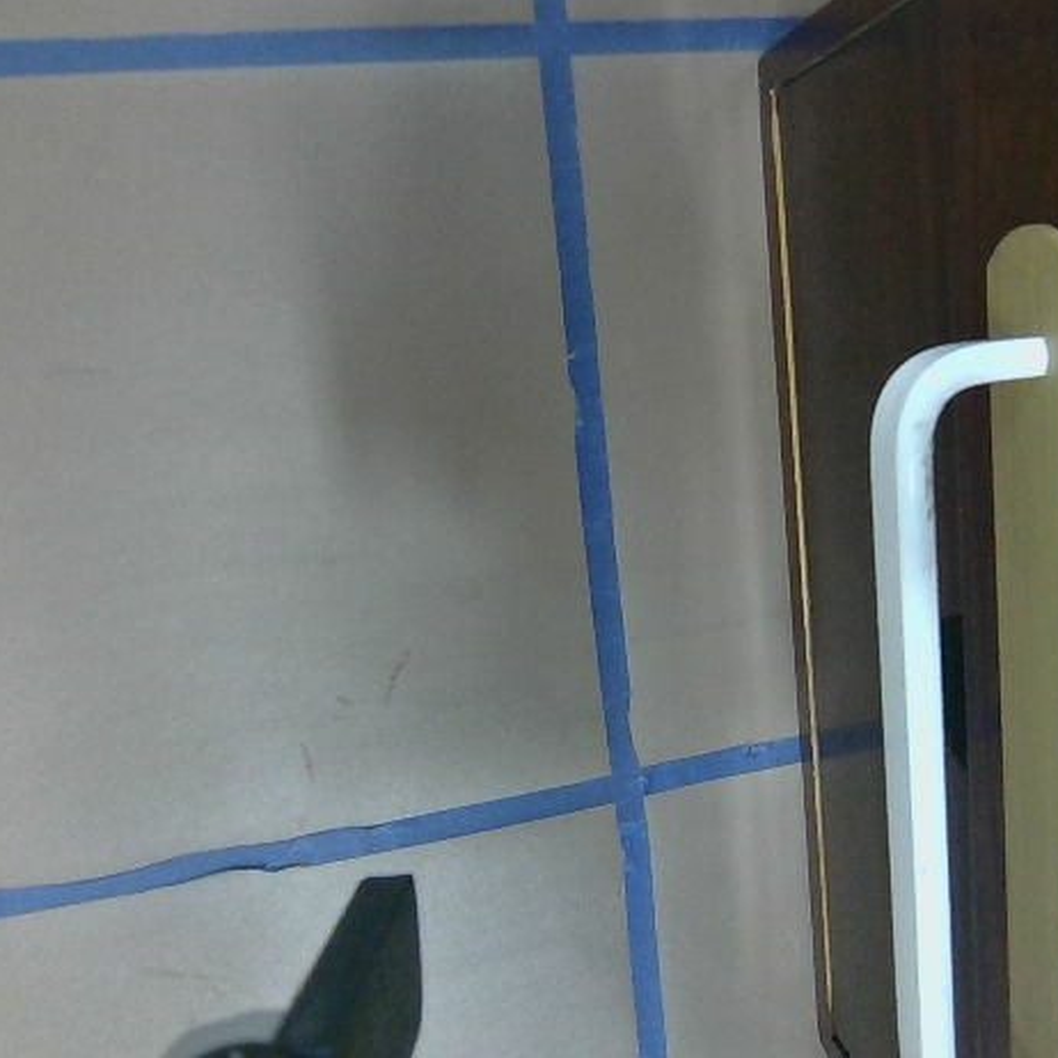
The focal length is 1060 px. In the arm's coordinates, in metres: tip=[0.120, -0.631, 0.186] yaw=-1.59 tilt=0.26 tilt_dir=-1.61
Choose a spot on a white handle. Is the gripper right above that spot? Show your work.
White handle: pixel (926, 383)
Spot straight below the gripper: (546, 625)
Gap right in the picture ~ 0.049 m
Gap up in the picture ~ 0.076 m
Picture right, in the arm's axes = (cos(yaw), sin(yaw)) = (cos(-1.59), sin(-1.59)) = (-0.019, -1.000)
Picture up, in the arm's axes = (-sin(yaw), cos(yaw)) = (1.000, -0.019)
Move = gap right * picture right + gap up * picture up = 0.049 * (-0.019, -1.000) + 0.076 * (1.000, -0.019) = (0.075, -0.050) m
New position = tip + move = (0.120, -0.631) + (0.075, -0.050) = (0.195, -0.681) m
Length of the move = sqrt(0.075**2 + (-0.050)**2) = 0.090 m
Lined up (within 0.02 m)? 0.090 >= 0.02, so no
